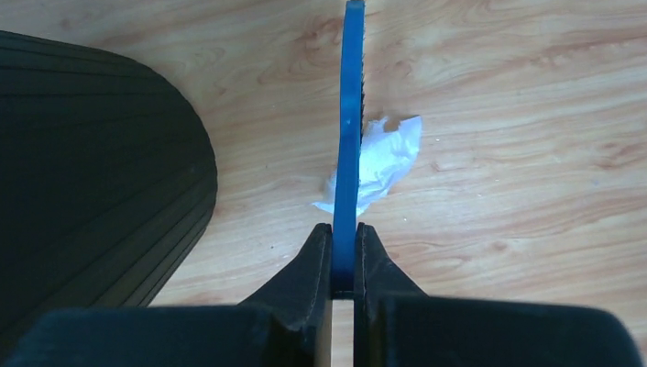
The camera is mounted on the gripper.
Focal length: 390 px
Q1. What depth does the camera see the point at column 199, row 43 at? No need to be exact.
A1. 0.29 m.

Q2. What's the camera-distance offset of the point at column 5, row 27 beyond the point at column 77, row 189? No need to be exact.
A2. 0.15 m.

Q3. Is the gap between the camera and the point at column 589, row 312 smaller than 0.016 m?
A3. Nope.

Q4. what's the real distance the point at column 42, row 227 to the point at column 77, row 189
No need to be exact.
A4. 0.02 m.

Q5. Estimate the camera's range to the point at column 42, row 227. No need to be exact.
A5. 0.13 m.

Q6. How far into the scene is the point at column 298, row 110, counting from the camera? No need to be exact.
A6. 0.29 m.

